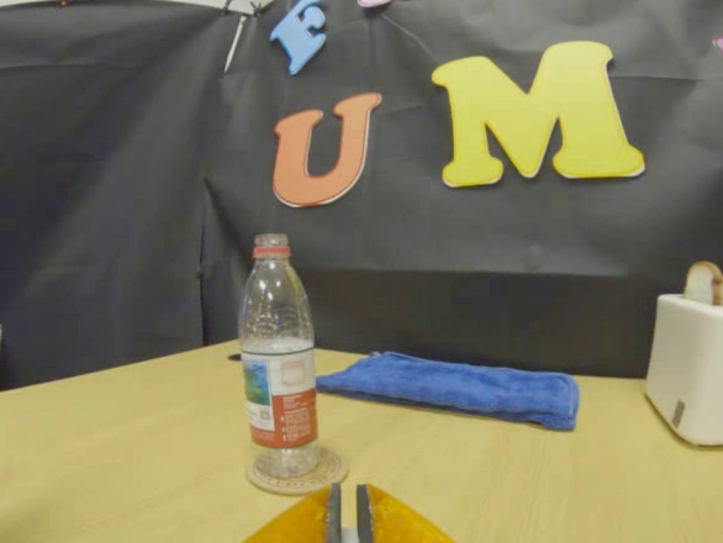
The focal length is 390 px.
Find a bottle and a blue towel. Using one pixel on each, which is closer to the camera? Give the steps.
Bottle: pixel (278, 321), depth ≈ 29.3 cm
Blue towel: pixel (513, 395), depth ≈ 44.9 cm
Compare the depths: 29.3 < 44.9
Closer to the camera: bottle
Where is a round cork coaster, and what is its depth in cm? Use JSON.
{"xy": [327, 472], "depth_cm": 32.3}
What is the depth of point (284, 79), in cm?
93.6
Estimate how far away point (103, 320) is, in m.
0.923
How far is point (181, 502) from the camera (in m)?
0.264
